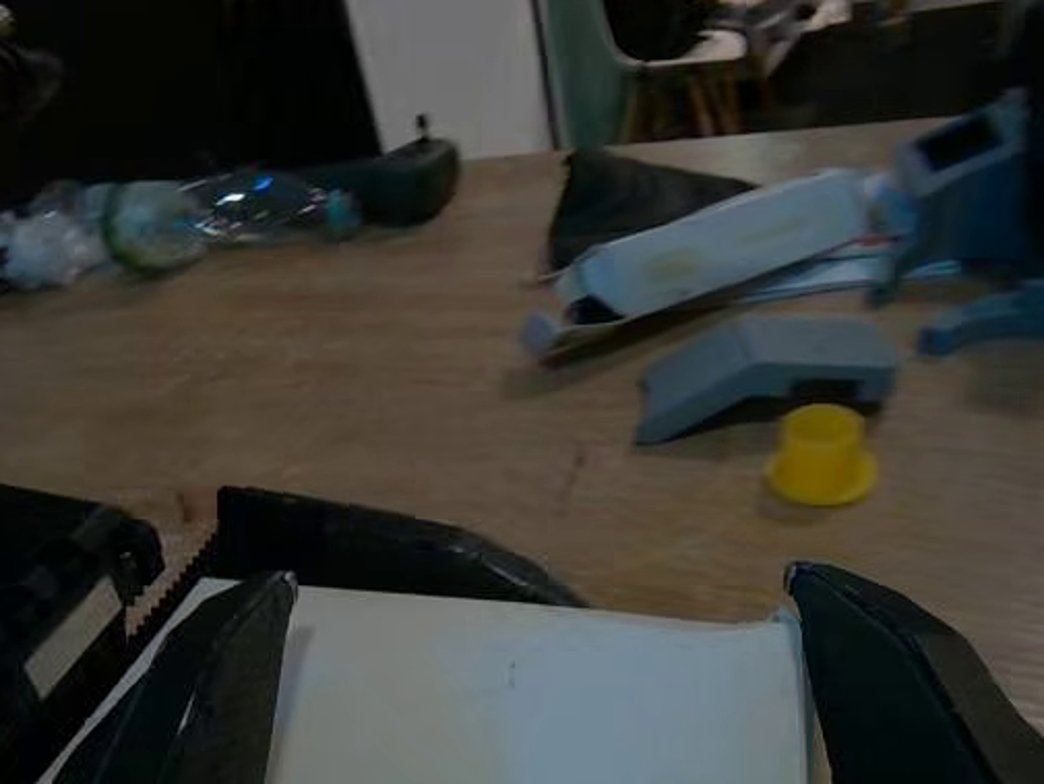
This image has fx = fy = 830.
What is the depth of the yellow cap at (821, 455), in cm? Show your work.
Actual size ≈ 2.4 cm
Edges: (778, 455), (869, 455)
Size in the image = 869 - 778 = 91 px
Depth = focal length × actual size / size in the image = 830 × 2.4 / 91 = 21.9 cm
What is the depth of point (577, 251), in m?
0.399
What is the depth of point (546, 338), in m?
0.315
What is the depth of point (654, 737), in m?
0.096
